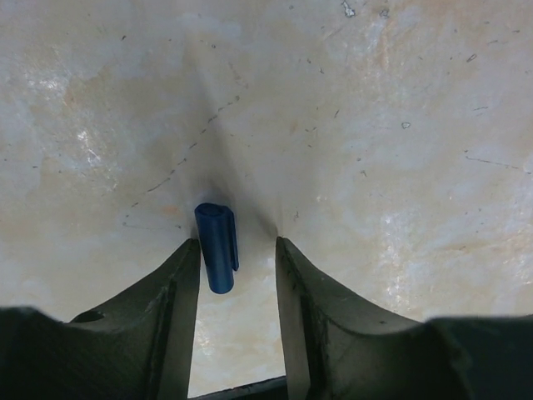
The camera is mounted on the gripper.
Question: What's the distance to the worktop near 420,126 from the camera position? A rough figure will do. Reply in plain English.
Answer: About 0.13 m from the camera.

Question: What's the length of the vector from the blue cap near 216,250 to the worktop near 420,126? A rough figure will do. Reply in plain English.
Answer: ~0.09 m

Question: teleop here, will the blue cap near 216,250 fit between the pads at 0.031 m open? (Y/N)
Answer: Y

